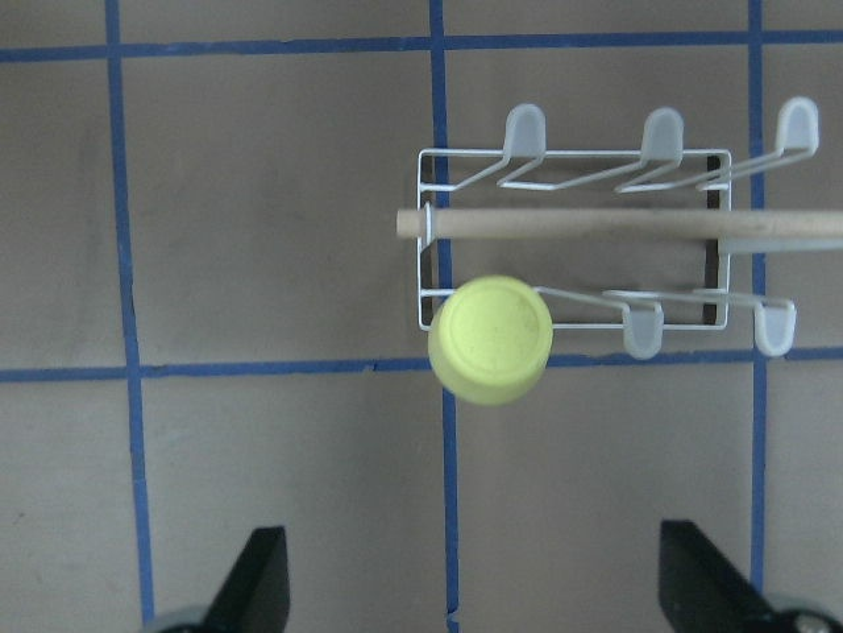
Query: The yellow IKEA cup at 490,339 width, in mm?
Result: 60 mm
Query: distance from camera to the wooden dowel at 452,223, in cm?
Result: 28 cm
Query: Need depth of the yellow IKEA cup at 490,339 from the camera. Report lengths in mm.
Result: 305 mm
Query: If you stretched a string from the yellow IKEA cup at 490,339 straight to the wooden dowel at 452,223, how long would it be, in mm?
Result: 62 mm
